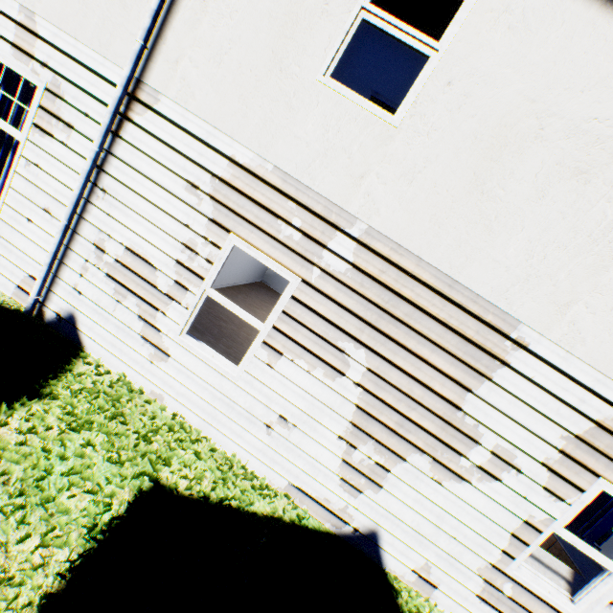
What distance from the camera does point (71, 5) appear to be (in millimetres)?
3701

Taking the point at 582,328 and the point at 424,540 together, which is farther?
the point at 424,540

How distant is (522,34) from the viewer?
2.96 m

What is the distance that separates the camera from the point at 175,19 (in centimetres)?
351

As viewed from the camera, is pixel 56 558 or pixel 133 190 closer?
pixel 56 558

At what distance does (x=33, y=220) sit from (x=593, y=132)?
6.66m

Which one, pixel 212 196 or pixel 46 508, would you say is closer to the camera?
pixel 46 508

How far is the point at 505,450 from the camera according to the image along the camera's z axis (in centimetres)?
352

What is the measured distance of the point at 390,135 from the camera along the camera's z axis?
10.8 feet

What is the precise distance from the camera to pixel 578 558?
5.25 metres

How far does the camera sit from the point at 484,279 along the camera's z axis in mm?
3314

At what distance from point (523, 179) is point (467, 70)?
4.04 ft

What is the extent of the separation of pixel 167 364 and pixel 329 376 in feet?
7.23

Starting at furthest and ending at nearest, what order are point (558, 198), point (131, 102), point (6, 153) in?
point (6, 153), point (131, 102), point (558, 198)

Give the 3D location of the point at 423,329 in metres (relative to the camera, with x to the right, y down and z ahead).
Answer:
(1.34, 0.27, 3.50)

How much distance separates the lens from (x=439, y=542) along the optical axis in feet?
12.5

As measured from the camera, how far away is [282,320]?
3773 mm

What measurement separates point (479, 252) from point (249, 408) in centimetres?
331

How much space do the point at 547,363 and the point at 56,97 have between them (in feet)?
21.9

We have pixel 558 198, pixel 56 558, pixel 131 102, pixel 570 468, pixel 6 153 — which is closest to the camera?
pixel 56 558

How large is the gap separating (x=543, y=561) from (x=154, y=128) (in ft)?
26.2

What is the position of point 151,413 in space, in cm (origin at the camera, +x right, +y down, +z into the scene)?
(-203, 140, 402)

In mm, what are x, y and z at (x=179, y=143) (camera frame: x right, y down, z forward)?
(-1532, -1971, 3699)
